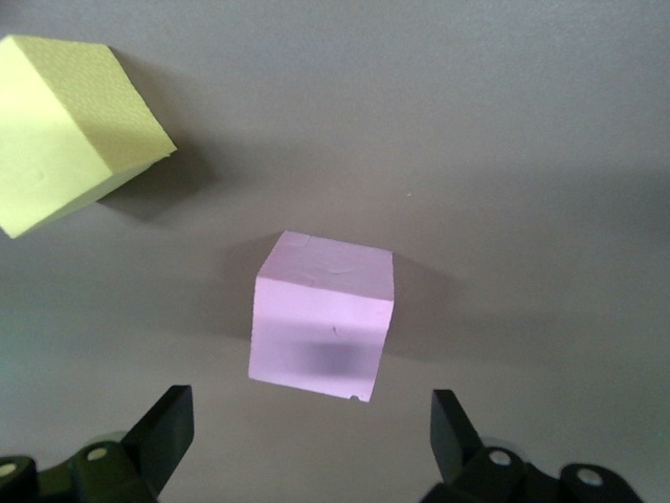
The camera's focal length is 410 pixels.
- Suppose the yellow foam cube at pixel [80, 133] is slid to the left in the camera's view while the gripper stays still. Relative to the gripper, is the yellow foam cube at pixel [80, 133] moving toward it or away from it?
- Away from it.
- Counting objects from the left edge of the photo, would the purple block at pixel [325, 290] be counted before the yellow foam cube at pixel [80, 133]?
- No.
